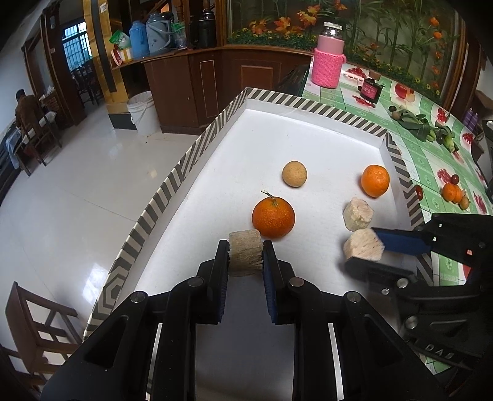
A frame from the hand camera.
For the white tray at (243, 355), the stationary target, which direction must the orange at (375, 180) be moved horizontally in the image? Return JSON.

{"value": "left"}

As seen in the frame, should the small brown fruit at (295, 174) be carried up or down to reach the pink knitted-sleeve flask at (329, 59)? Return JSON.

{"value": "up"}

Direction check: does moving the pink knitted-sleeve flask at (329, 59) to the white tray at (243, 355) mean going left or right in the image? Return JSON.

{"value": "left"}

